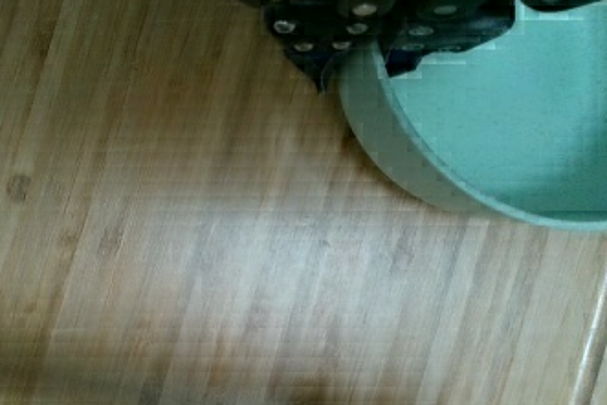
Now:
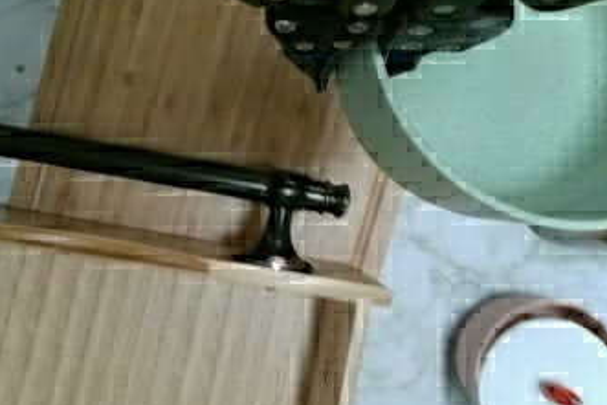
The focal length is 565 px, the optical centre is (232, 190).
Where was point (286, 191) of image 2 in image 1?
out of view
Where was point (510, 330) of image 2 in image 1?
out of view
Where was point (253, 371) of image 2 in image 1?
out of view
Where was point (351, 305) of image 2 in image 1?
out of view
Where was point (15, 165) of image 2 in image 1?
out of view
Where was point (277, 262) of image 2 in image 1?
out of view
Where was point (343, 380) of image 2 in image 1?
out of view
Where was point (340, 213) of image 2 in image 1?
out of view
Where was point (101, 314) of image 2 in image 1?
out of view
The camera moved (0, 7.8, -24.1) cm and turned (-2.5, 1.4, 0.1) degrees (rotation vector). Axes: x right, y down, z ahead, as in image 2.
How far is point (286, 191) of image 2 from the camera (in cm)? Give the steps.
Match in image 1: out of view, so can't triangulate
Depth ≈ 37.3 cm
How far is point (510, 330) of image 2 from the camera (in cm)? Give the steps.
Match in image 1: out of view, so can't triangulate
Depth ≈ 42.3 cm
